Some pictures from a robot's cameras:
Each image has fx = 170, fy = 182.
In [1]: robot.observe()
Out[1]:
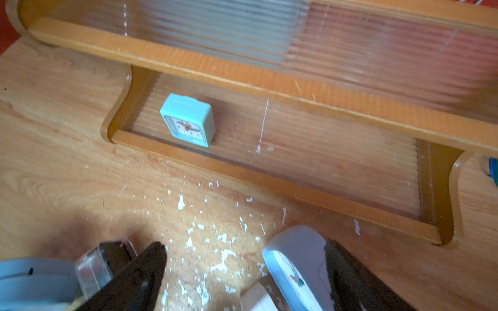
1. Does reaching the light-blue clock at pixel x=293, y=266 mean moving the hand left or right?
Right.
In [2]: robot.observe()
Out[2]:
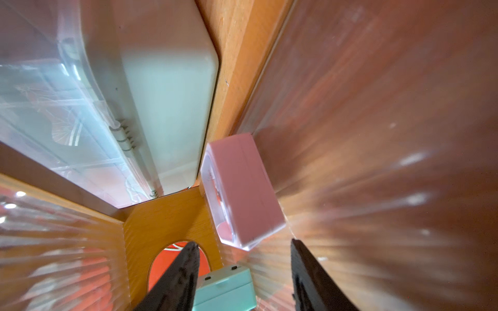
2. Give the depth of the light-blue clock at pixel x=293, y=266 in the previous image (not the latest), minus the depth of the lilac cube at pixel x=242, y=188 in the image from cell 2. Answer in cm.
5.9 cm.
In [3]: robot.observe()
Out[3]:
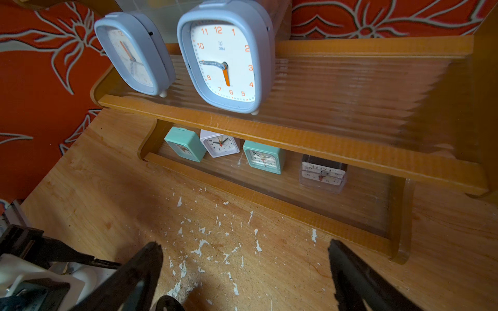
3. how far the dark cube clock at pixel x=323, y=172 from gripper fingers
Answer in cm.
About 18.8 cm.
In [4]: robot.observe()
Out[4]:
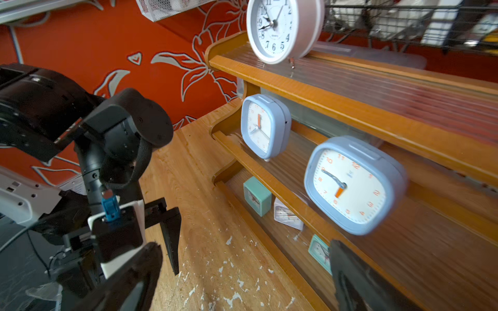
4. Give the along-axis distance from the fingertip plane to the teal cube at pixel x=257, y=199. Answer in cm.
About 21.9 cm.
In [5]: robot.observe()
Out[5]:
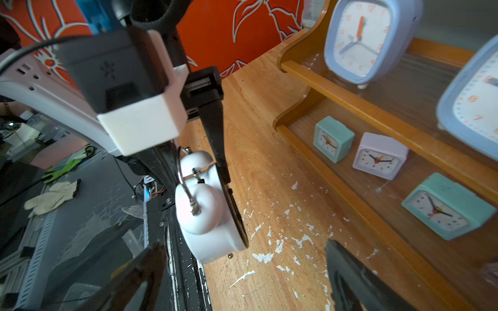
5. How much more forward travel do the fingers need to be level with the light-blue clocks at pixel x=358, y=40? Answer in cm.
About 19.3 cm.
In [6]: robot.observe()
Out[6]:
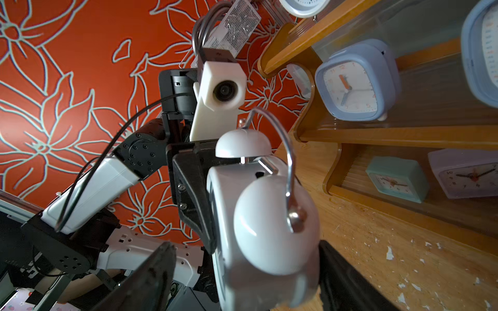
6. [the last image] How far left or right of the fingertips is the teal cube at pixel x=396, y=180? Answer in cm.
Right: 22.5 cm.
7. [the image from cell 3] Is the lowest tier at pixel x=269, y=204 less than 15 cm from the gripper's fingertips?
No.
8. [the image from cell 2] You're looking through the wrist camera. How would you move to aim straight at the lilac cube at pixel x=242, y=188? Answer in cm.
Left: 0.1 cm; up: 2.6 cm.
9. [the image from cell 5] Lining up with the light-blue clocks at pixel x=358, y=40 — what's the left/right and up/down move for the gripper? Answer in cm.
Right: 14.3 cm; up: 10.7 cm.
